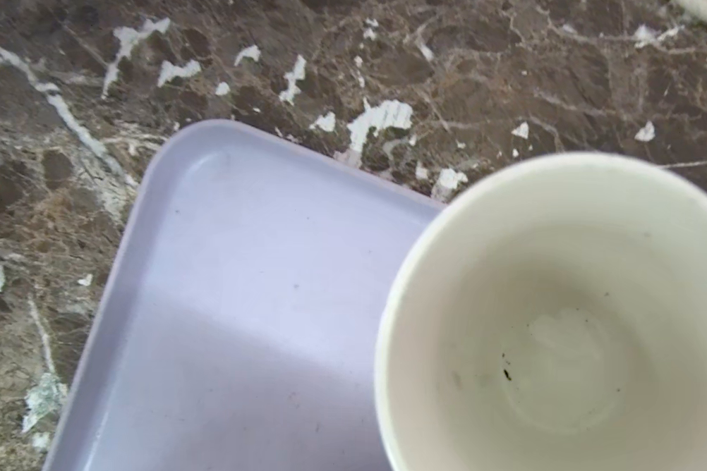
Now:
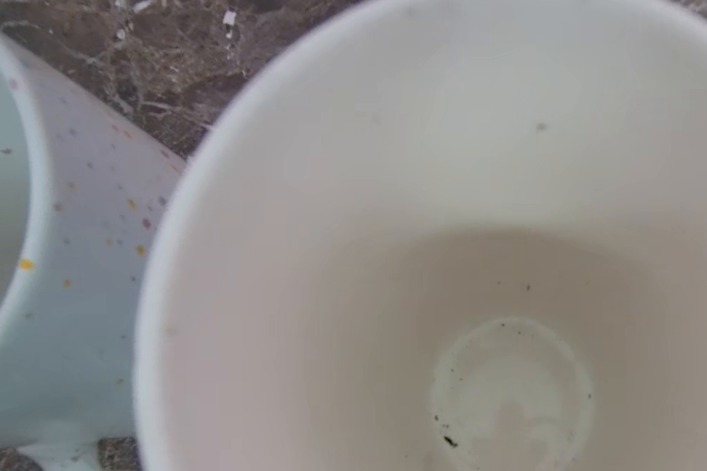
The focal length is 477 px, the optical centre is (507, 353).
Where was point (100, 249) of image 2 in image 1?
out of view
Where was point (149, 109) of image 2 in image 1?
out of view
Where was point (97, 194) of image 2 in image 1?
out of view
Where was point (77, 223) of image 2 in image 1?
out of view
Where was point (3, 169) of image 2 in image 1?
out of view
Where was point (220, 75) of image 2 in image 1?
out of view
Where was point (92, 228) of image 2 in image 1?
out of view
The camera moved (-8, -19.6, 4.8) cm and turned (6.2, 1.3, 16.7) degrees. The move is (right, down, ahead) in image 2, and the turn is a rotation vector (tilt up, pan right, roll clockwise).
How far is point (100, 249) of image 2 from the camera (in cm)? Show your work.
Same point in image 1: out of view, so can't triangulate
Depth ≈ 10.1 cm
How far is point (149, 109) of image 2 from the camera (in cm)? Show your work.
Same point in image 1: out of view, so can't triangulate
Depth ≈ 20.3 cm
